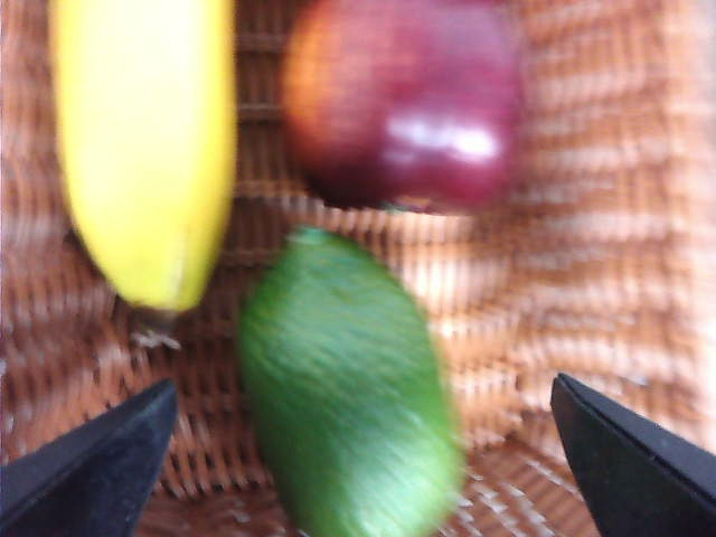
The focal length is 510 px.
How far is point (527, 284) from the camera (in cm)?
17.8
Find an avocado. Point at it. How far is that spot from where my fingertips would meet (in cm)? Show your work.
Where the fingertips would meet: pixel (370, 391), depth ≈ 12.3 cm
Avocado: pixel (354, 414), depth ≈ 11.3 cm
Forward = object depth − fingertip depth = 11.3 − 12.3 = -1.0 cm
Right of the fingertips ≈ -0.4 cm
Down from the fingertips ≈ 0.3 cm
Total distance = √(forward² + right² + down²) = √((-1.0)² + (-0.4)² + 0.3²) = 1.1 cm
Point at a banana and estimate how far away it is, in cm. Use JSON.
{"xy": [142, 67], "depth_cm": 11.8}
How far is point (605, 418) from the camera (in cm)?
9.8
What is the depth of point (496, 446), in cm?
18.3
